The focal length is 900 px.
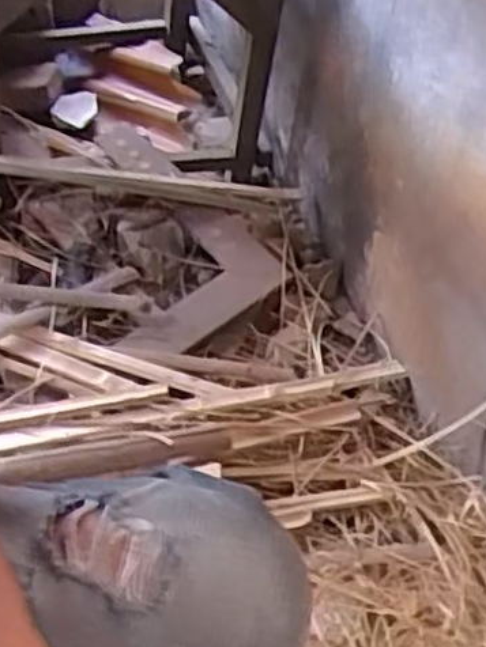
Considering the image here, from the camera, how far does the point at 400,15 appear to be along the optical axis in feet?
3.331

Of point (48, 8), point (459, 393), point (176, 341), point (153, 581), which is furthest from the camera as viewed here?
point (48, 8)

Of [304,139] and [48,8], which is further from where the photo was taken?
[48,8]

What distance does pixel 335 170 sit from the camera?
4.175ft

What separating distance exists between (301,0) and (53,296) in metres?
0.563

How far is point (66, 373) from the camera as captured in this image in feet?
3.661

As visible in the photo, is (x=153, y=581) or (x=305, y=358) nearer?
(x=153, y=581)

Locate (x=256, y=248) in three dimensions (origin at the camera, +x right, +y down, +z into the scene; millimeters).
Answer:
(20, -109, 1293)

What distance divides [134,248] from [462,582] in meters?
0.639

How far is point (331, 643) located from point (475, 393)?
32.4 centimetres

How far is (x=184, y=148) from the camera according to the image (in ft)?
4.839

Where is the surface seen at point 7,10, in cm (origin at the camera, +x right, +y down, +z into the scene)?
(-30.2, -40.3, 114.3)

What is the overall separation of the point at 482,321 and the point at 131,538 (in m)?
0.681

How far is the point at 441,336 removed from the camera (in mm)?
1088

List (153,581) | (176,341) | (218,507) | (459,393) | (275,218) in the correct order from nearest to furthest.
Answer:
(153,581)
(218,507)
(459,393)
(176,341)
(275,218)

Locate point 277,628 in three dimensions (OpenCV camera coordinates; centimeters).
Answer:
(1.5, 13.3, 40.0)

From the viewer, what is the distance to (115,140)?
4.628 ft

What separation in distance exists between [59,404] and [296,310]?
1.151 feet

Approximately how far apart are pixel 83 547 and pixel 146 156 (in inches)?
41.45

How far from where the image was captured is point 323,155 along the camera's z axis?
4.244 feet

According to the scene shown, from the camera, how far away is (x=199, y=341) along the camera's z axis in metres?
1.180

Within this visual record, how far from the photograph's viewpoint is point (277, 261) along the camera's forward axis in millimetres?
1277
